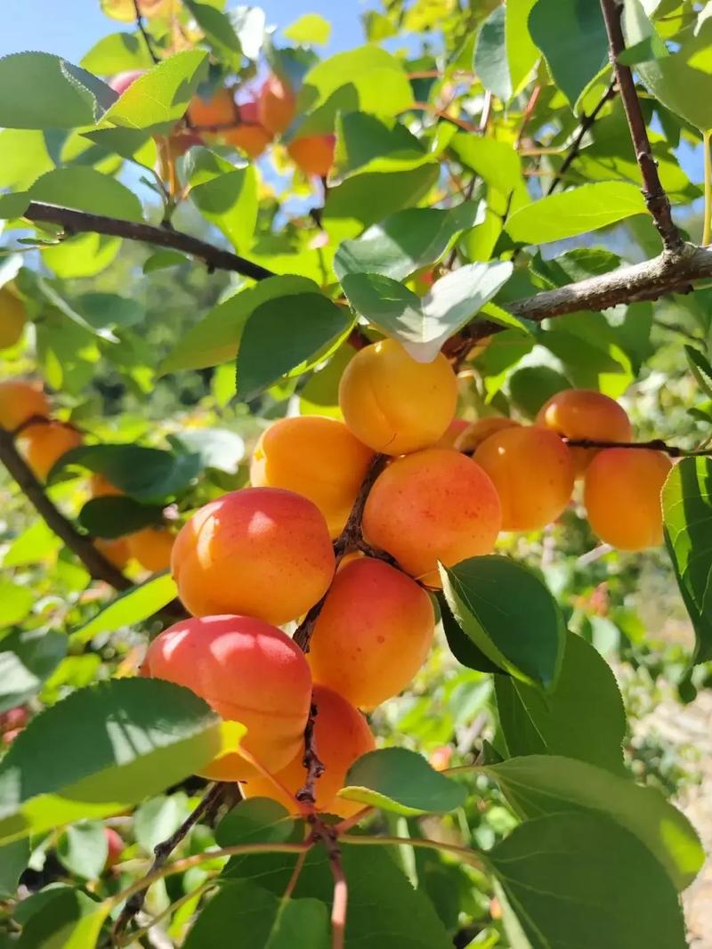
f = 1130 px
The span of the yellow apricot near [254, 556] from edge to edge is 4.9 centimeters.
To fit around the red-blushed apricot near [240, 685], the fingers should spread 4.7 centimeters.
